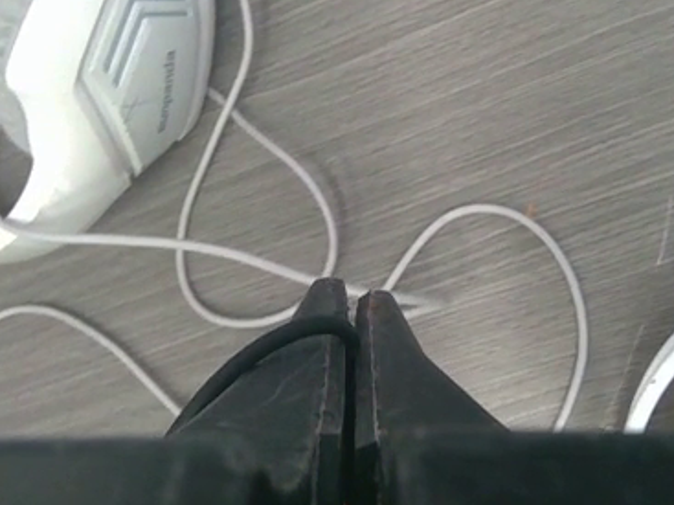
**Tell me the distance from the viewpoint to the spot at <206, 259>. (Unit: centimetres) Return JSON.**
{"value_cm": 37.8}

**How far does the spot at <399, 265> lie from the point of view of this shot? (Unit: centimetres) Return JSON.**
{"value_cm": 34.1}

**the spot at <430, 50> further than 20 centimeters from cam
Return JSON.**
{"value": true}

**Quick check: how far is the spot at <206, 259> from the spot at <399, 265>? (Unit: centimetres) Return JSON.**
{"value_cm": 9.6}

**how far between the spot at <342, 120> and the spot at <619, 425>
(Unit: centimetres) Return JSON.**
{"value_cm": 17.5}

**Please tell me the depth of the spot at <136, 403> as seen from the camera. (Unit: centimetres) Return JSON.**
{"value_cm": 38.8}

